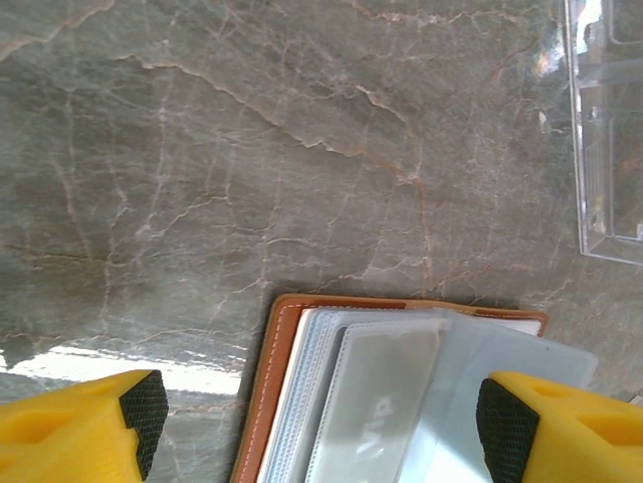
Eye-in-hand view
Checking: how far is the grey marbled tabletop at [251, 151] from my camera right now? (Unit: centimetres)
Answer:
11.6 centimetres
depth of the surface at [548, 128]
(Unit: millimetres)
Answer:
178 millimetres
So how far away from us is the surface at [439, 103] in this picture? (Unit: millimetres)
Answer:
144 millimetres
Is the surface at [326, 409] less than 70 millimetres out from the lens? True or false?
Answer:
False
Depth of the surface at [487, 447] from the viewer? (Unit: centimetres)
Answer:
9.0 centimetres
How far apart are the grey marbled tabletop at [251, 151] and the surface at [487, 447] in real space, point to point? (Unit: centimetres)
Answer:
9.8 centimetres
